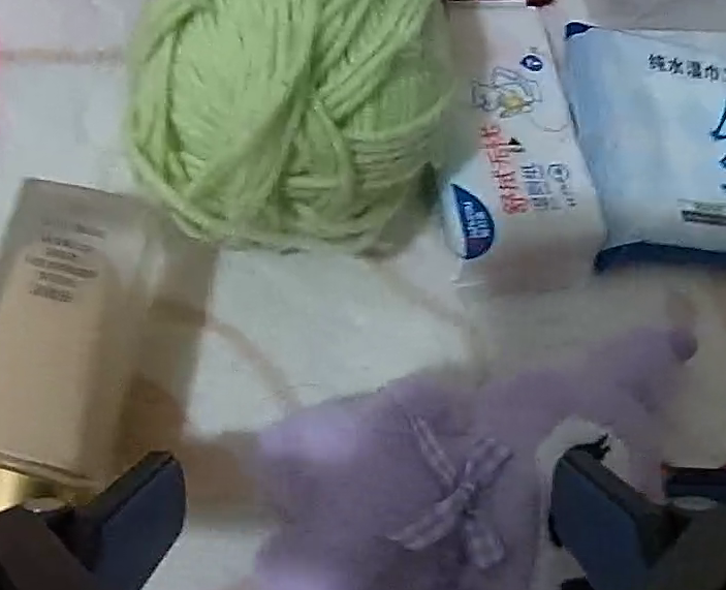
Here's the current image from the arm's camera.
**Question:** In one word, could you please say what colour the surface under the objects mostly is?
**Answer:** White

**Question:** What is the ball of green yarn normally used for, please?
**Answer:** Knitting or crocheting

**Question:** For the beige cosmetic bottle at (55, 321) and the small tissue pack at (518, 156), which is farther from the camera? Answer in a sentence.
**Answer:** Seen from the camera, of the beige cosmetic bottle at (55, 321) and the small tissue pack at (518, 156) the further one is the small tissue pack.

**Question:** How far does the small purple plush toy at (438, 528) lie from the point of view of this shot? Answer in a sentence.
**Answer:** The distance between the camera and the small purple plush toy at (438, 528) comes out to 0.151m.

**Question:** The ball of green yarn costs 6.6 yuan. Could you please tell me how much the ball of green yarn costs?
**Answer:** The ball of green yarn costs 6.6 yuan.

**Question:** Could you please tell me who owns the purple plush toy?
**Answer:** I'm sorry, but I can't tell who owns it from the photo.

